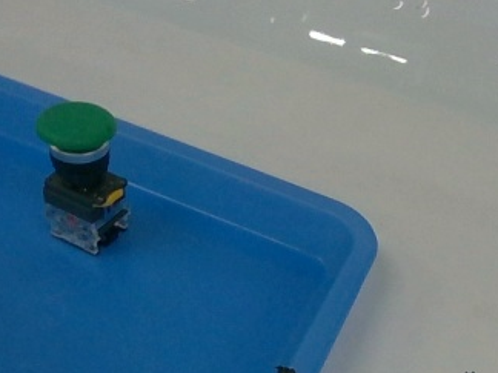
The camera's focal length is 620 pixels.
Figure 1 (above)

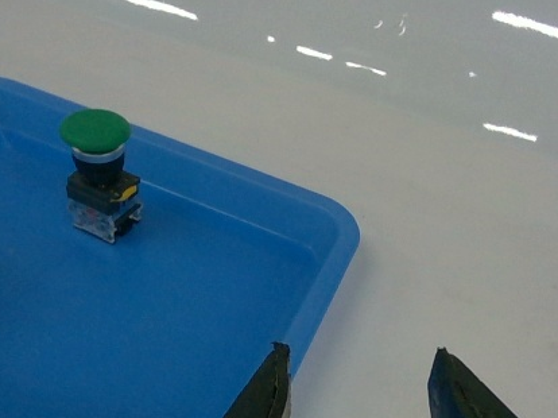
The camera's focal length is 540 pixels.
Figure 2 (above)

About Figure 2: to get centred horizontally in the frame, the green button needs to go right.
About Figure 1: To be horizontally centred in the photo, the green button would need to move right.
